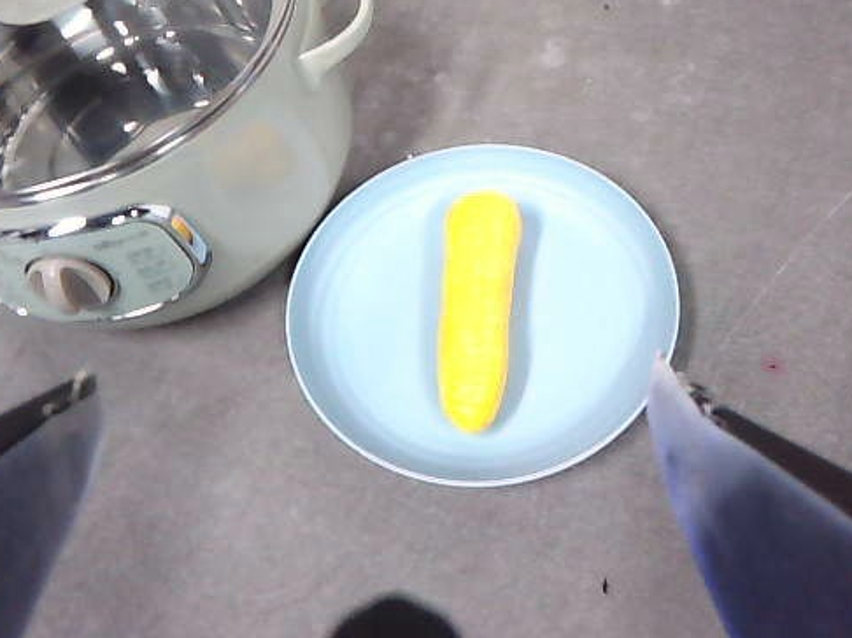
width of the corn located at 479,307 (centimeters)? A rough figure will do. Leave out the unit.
3
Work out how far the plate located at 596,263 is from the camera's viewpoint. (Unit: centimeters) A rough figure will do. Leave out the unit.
42
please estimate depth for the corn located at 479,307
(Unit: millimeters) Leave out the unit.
385
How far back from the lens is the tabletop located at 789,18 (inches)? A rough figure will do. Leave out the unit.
20
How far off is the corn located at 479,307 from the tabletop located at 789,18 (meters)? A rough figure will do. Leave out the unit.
0.29
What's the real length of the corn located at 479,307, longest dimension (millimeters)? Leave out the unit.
128
